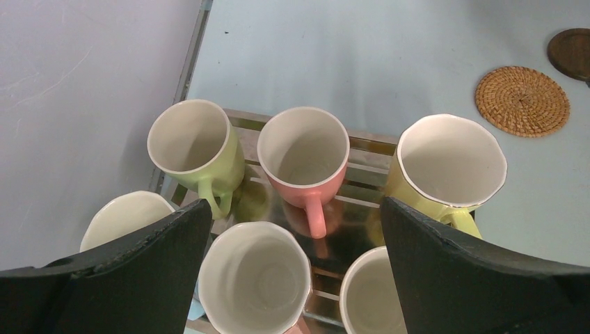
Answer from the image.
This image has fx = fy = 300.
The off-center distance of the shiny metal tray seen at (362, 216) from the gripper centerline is 0.075 metres right.
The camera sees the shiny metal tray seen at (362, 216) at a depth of 0.338 metres.
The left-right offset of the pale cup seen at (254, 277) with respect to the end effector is 0.043 metres left.
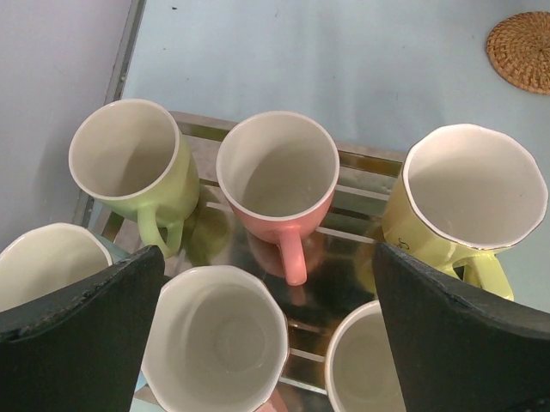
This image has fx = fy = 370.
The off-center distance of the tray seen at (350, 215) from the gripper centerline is 0.075 metres right.
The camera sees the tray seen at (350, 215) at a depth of 0.337 metres.
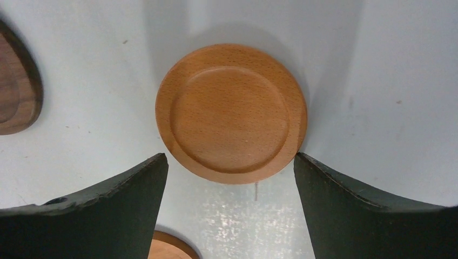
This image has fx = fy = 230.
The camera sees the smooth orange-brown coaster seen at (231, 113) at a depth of 0.133 metres.
